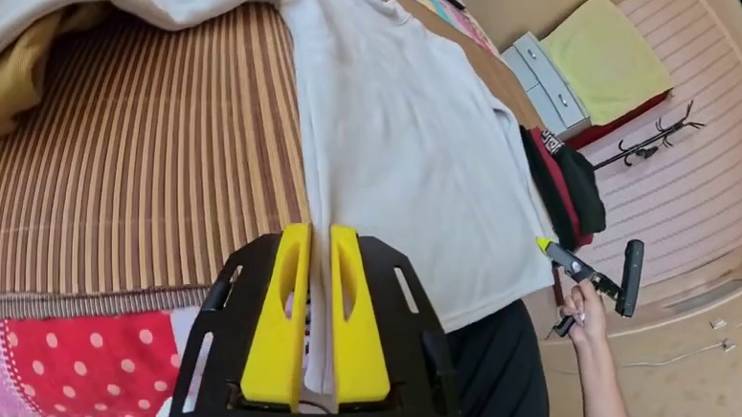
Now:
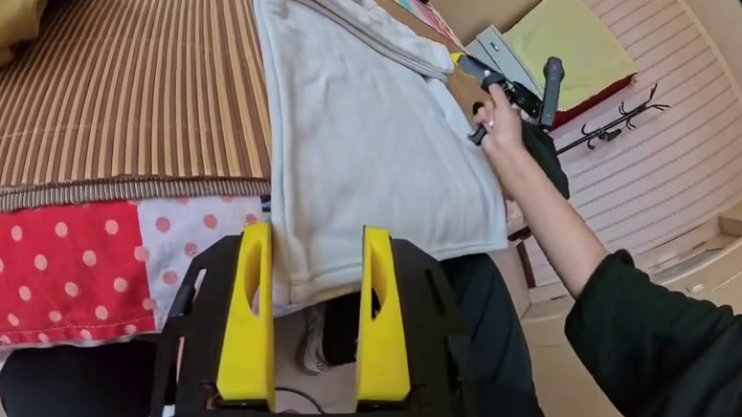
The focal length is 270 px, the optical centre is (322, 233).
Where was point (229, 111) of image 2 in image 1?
[262, 191]
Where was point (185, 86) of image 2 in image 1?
[212, 161]
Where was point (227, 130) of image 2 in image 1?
[260, 217]
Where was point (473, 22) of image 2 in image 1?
[510, 29]
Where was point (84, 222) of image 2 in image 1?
[118, 332]
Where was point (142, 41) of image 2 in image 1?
[160, 99]
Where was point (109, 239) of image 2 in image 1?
[145, 348]
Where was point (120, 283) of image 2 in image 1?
[159, 385]
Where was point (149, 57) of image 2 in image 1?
[170, 123]
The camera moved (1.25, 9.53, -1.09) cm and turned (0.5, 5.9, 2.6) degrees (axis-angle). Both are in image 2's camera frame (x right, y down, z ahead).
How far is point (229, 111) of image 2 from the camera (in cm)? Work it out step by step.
In image 1: (262, 191)
Lens distortion: too large to triangulate
Depth ≈ 26.4 cm
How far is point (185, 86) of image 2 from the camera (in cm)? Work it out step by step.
In image 1: (212, 161)
Lens distortion: too large to triangulate
Depth ≈ 24.3 cm
